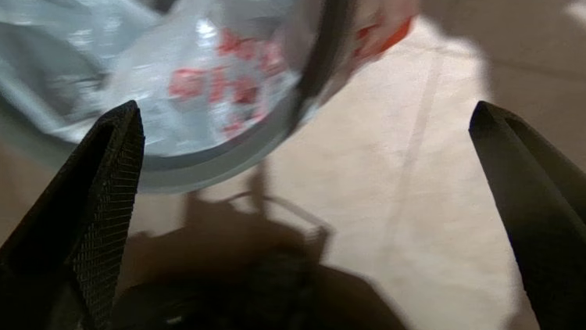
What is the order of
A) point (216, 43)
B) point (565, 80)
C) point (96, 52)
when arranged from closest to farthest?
point (216, 43), point (96, 52), point (565, 80)

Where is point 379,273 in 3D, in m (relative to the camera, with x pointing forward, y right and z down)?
(0.667, 0.110, 0.139)

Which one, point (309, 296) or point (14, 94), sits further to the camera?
point (309, 296)

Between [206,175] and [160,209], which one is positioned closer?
[206,175]

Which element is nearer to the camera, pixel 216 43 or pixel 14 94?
pixel 216 43

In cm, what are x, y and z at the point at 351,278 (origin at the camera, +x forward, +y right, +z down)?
(68.7, 7.6, 15.0)

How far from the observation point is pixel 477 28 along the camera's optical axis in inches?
18.65

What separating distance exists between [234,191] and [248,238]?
0.247 ft

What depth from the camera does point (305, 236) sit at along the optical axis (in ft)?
2.216

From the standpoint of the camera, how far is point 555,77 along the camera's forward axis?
18.69 inches

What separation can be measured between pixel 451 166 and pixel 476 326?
234 mm

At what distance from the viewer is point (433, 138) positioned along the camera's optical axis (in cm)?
54.6

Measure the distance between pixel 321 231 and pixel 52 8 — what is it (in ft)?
1.416

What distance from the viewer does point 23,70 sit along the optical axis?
1.093 ft

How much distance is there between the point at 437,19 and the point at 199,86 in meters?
0.283

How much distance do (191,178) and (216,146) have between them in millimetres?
25

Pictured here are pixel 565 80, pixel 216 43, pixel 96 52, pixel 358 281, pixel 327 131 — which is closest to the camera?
pixel 216 43

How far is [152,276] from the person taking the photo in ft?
2.701

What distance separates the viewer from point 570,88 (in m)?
0.476

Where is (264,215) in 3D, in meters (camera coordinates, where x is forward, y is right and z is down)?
(0.682, -0.040, 0.067)

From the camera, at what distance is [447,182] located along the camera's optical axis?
0.570 metres

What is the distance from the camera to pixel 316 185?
63.0cm

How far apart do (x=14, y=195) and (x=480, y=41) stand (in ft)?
2.492
